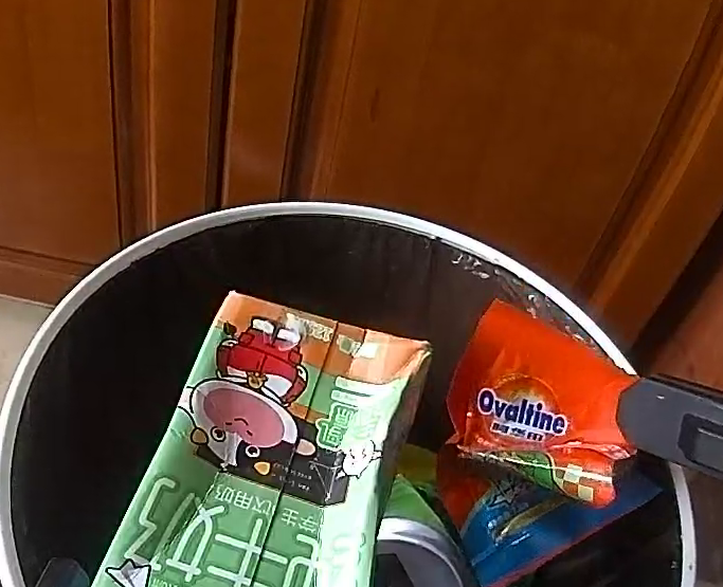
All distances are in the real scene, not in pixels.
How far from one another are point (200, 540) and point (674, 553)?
0.489 ft

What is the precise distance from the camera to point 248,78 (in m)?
0.45

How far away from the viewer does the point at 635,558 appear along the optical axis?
19.2 cm

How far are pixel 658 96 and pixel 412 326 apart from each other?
0.28 metres

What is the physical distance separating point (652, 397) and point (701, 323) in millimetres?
550

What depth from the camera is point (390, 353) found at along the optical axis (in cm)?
14.5

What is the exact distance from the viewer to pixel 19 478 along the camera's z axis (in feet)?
0.48

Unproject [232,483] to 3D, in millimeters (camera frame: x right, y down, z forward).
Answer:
(-23, 34, 115)

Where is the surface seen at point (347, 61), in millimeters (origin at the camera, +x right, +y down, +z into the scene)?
(-4, -156, 430)

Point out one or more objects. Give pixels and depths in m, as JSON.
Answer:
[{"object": "orange Ovaltine packet", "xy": [531, 421], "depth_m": 0.187}, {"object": "trash bin", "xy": [22, 421], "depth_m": 0.153}, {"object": "wooden cabinet doors", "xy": [426, 50], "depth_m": 0.417}, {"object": "green milk carton", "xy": [267, 517], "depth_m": 0.111}]

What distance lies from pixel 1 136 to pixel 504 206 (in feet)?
1.35

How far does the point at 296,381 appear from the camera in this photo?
0.14m

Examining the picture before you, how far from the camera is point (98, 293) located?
0.623 feet

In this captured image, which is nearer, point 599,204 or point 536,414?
point 536,414

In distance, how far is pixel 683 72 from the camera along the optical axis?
393mm

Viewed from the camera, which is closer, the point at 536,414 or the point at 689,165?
the point at 536,414

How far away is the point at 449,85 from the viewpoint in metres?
0.43
